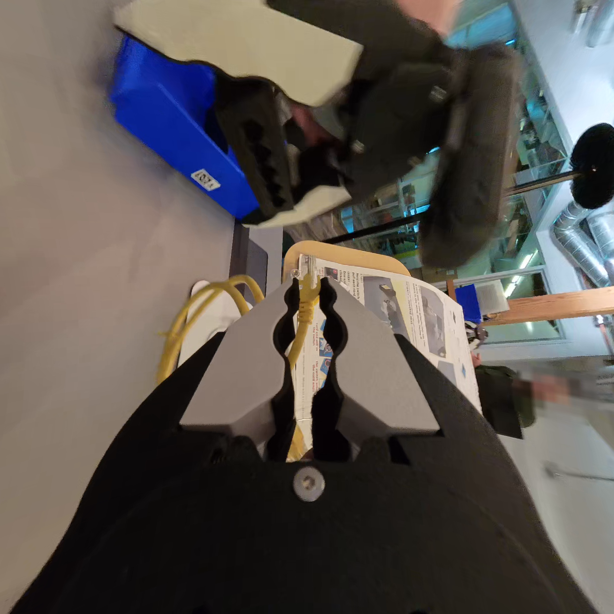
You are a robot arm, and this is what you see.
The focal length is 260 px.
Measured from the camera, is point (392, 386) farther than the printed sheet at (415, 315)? No.
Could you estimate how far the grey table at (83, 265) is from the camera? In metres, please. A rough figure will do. 0.29 meters.
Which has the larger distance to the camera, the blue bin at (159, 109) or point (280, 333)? The blue bin at (159, 109).
